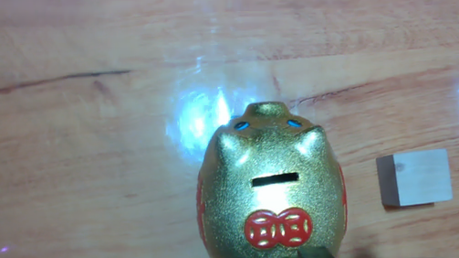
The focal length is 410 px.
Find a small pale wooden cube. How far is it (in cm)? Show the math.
Pixel: (412, 172)
Opposite edges: (411, 152), (417, 204)
Size in the image = √((417 - 411)² + (204 - 152)²) = 52 px
Actual size ≈ 4.9 cm
Distance = focal length · actual size / size in the image = 410 · 4.9 / 52 = 38.6 cm
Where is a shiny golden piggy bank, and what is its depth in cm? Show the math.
Pixel: (272, 198)
Opposite edges: (197, 198), (340, 168)
Size in the image = √((340 - 197)² + (198 - 168)²) = 146 px
Actual size ≈ 12.0 cm
Distance = focal length · actual size / size in the image = 410 · 12.0 / 146 = 33.7 cm
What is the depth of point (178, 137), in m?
0.43
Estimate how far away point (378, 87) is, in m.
0.44
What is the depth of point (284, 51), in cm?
43.7
